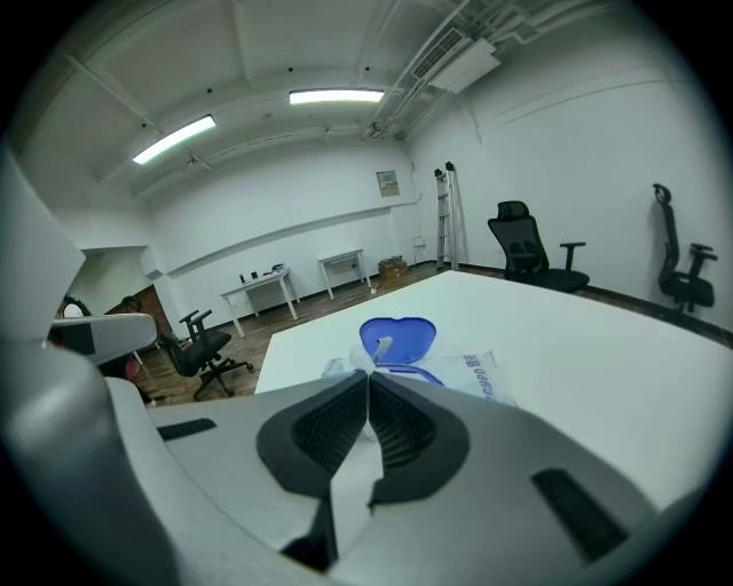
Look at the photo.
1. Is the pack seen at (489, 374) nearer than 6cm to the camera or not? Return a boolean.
False
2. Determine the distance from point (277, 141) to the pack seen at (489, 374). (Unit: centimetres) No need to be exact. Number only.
383
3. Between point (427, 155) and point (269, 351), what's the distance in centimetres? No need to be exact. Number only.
383
